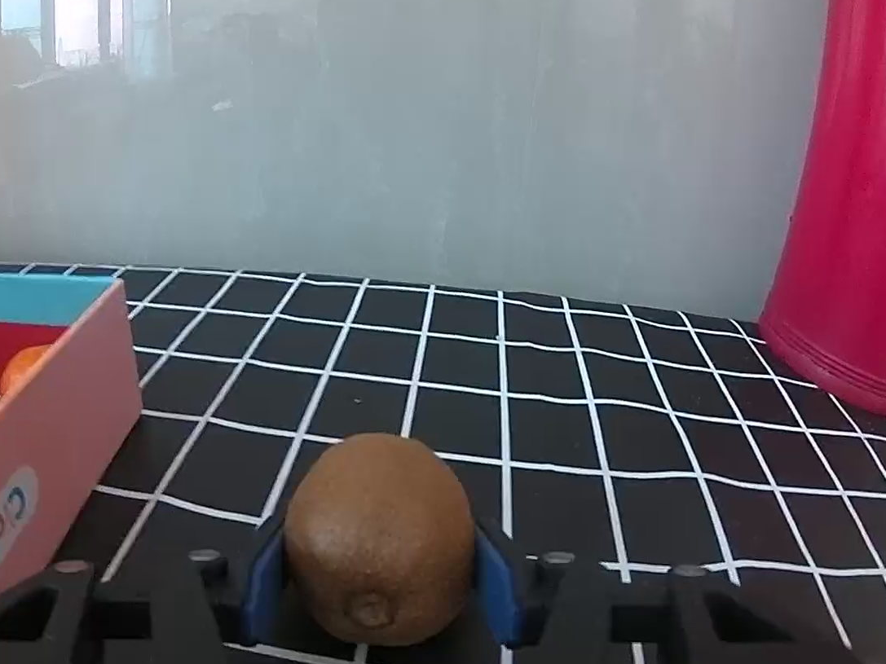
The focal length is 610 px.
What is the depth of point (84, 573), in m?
0.083
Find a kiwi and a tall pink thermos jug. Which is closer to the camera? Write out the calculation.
Kiwi: at (380, 518), depth ≈ 12.3 cm
Tall pink thermos jug: at (860, 327), depth ≈ 26.6 cm
Comparison: 12.3 < 26.6
Closer: kiwi
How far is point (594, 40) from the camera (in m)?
0.313
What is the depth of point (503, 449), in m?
0.237
